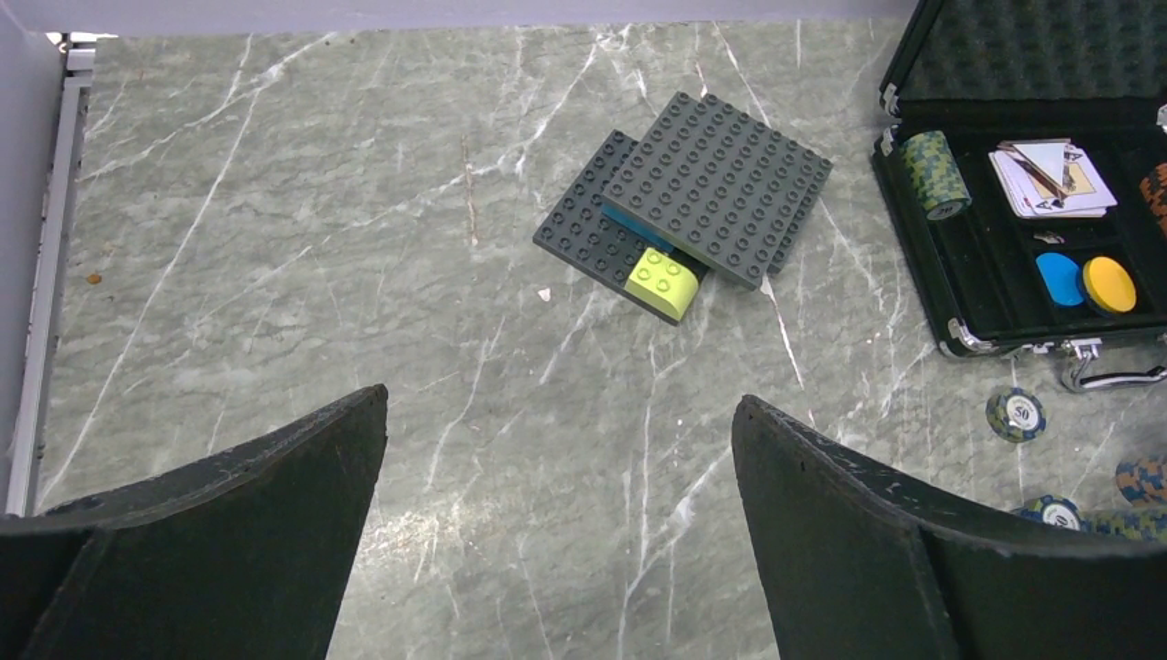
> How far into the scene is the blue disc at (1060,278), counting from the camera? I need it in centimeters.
~50.0 centimeters
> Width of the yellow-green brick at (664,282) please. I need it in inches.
~2.0 inches
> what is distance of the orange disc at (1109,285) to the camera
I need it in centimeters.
~49.3 centimeters
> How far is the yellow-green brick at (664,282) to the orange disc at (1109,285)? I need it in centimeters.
~38.9 centimeters
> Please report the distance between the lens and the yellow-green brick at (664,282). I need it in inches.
~16.9 inches
